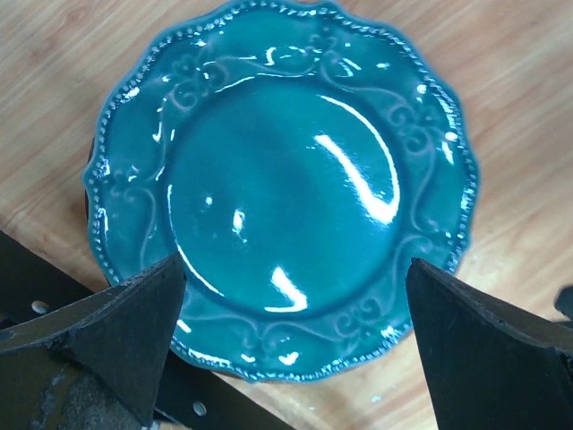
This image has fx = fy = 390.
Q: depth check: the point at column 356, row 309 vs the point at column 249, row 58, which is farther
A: the point at column 356, row 309
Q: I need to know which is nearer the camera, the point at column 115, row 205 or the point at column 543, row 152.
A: the point at column 115, row 205
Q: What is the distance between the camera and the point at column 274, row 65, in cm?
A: about 19.3cm
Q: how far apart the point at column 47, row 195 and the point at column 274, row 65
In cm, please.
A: about 15.4cm
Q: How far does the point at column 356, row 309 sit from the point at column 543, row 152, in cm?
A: about 15.3cm
